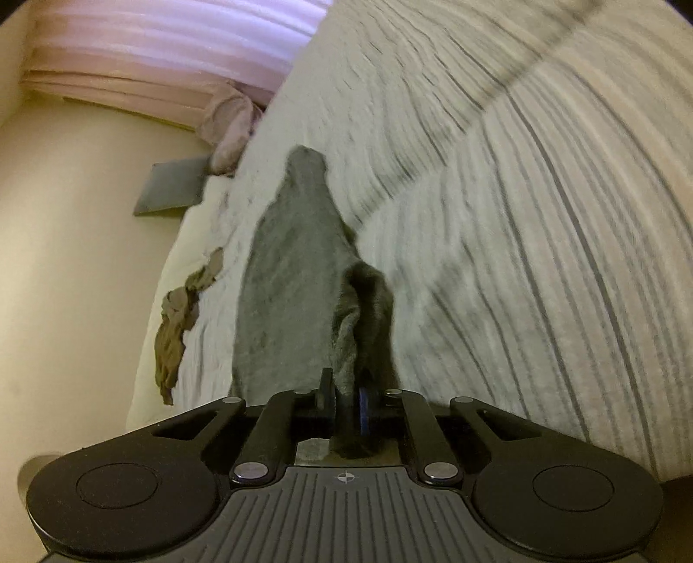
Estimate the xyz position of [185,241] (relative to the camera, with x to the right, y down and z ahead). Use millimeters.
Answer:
(-782, -284, 1403)

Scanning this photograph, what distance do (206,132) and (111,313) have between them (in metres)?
1.288

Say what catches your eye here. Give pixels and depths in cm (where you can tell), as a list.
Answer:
- striped cover [520, 217]
- grey flat cushion [171, 186]: 148.7 cm

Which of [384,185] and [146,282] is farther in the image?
[146,282]

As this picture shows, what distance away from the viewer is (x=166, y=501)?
4.4 centimetres

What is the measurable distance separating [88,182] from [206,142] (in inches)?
33.27

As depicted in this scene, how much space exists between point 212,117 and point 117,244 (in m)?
0.971

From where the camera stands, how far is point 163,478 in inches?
1.94

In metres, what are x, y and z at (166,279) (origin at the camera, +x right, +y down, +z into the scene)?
(-0.834, -0.095, 1.315)

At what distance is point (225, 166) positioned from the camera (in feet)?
5.197

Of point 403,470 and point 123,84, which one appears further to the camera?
point 123,84

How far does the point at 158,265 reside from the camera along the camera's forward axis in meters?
1.444

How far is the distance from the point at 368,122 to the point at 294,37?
1.697 metres

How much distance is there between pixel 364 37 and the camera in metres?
0.399

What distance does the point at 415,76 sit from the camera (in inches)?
8.61

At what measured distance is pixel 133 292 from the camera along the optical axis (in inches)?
52.05

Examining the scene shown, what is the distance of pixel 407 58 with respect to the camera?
0.795 ft

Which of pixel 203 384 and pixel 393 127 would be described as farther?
pixel 203 384
